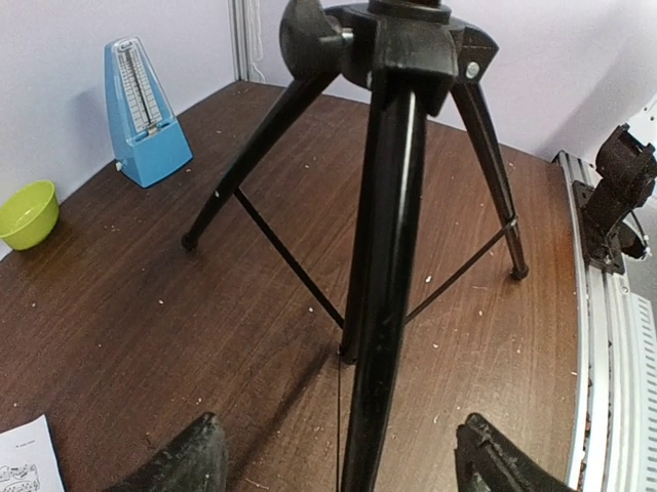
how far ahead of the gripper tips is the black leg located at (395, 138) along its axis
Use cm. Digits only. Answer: 2.9
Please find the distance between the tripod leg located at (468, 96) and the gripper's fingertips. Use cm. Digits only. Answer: 13.7
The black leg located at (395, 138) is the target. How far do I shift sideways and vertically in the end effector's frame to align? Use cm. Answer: 1.4 right; 7.9 up
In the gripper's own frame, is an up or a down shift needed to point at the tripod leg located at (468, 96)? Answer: up
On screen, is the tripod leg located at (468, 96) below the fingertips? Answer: no
